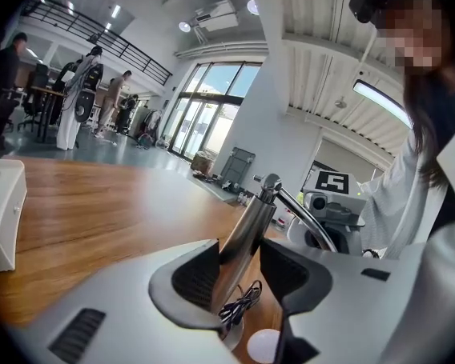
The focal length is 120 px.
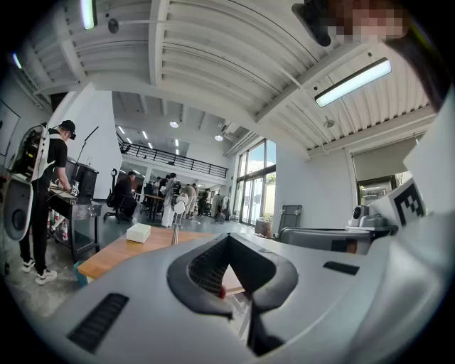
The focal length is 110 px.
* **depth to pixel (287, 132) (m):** 2.05
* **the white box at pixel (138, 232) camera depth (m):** 0.60
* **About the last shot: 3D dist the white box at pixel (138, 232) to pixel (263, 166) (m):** 4.78
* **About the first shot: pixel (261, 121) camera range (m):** 2.80
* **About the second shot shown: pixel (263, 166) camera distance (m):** 4.68
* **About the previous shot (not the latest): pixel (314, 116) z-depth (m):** 2.16
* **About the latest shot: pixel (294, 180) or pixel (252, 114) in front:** pixel (252, 114)
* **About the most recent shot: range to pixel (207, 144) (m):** 6.88
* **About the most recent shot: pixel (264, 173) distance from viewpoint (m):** 4.54
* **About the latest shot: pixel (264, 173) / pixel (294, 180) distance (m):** 1.78
